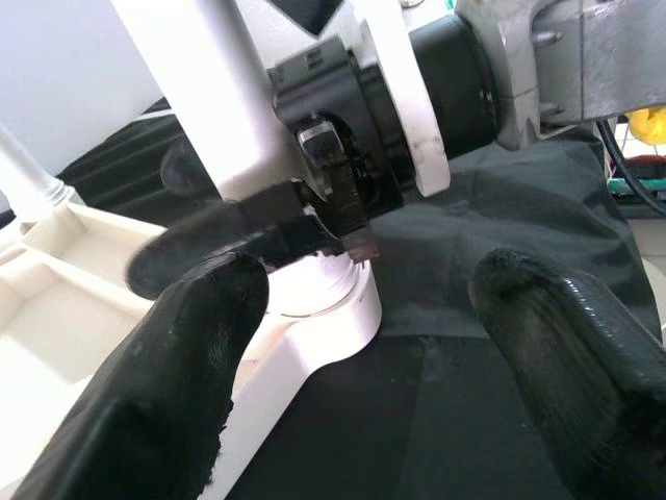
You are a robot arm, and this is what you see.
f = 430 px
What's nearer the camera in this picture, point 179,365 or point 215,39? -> Point 179,365
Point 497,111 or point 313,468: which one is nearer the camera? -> Point 497,111
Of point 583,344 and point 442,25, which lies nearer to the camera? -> Point 583,344
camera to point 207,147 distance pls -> 13.6 cm
